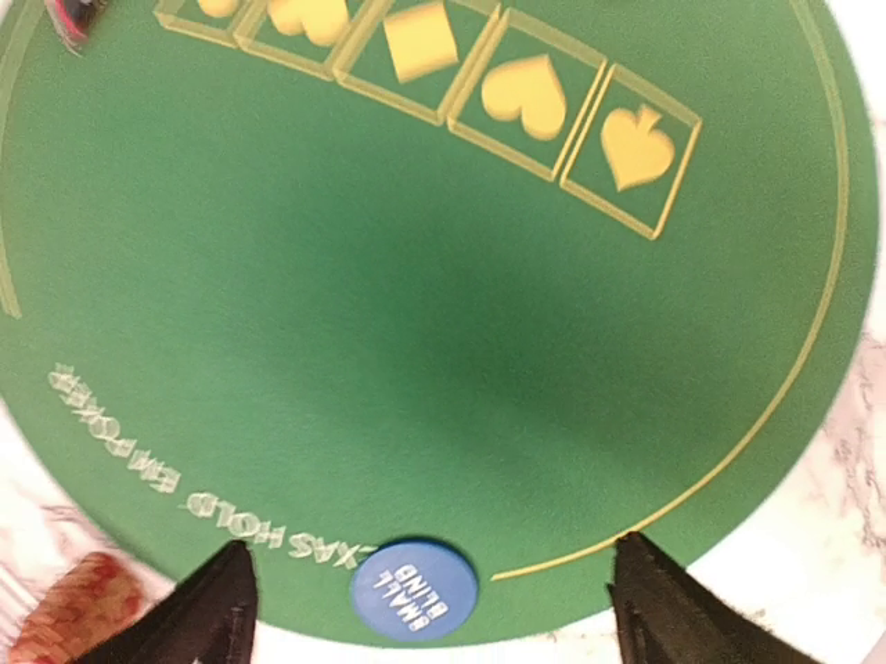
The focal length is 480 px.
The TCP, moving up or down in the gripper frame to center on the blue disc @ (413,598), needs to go 8.0 centimetres down.
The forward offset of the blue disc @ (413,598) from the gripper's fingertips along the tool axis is 4.2 centimetres.
